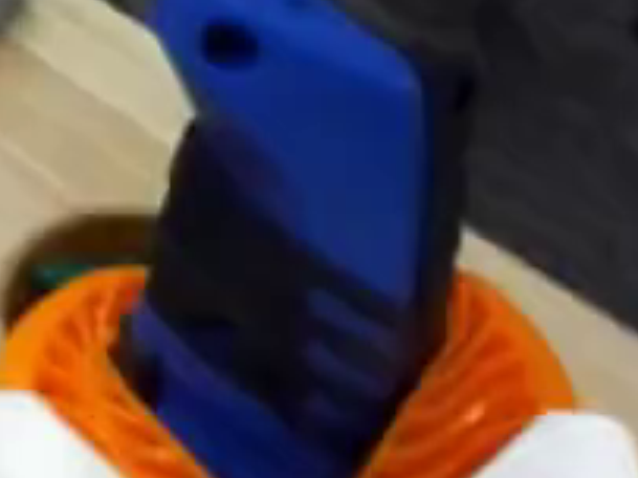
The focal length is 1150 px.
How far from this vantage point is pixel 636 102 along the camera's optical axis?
2374mm

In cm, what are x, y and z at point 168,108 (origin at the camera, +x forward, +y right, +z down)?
(98.7, -13.1, -11.3)

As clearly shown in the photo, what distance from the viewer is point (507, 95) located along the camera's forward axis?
2.372 meters

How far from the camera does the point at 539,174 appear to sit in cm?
222.3

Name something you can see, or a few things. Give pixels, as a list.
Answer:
- screwdriver (293, 284)

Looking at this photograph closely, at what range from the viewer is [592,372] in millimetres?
820

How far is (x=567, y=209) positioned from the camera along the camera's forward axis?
7.117ft

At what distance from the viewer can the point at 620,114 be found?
2.350 m

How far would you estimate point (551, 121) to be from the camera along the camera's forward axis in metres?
2.327

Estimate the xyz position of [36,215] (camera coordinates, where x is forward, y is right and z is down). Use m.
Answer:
(0.901, -0.225, -0.019)

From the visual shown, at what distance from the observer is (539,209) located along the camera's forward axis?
85.26 inches
